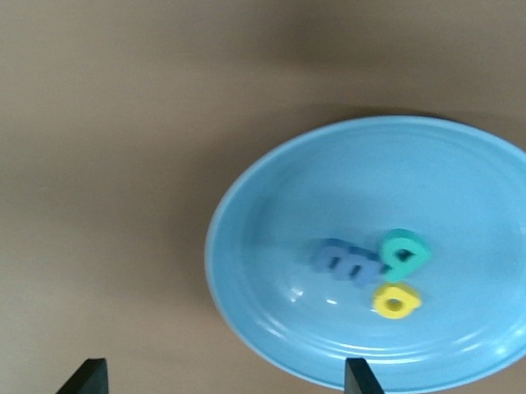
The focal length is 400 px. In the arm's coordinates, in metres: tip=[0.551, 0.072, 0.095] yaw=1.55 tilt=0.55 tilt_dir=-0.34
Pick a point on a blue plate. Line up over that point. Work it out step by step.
Blue plate: at (497, 223)
Going straight down, the gripper lands at: (262, 236)
Gap right in the picture ≈ 0.124 m
Gap up in the picture ≈ 0.021 m
Picture right, in the arm's axes = (cos(yaw), sin(yaw)) = (cos(1.55), sin(1.55)) = (0.021, 1.000)
Picture up, in the arm's axes = (-sin(yaw), cos(yaw)) = (-1.000, 0.021)
Move = gap right × picture right + gap up × picture up = 0.124 × (0.021, 1.000) + 0.021 × (-1.000, 0.021) = (-0.018, 0.124) m
Goal = tip + move = (0.551, 0.072) + (-0.018, 0.124) = (0.533, 0.196) m
Distance to move = √((-0.018)² + 0.124²) = 0.125 m
Lined up already (within 0.02 m)? 0.125 ≥ 0.02, so no
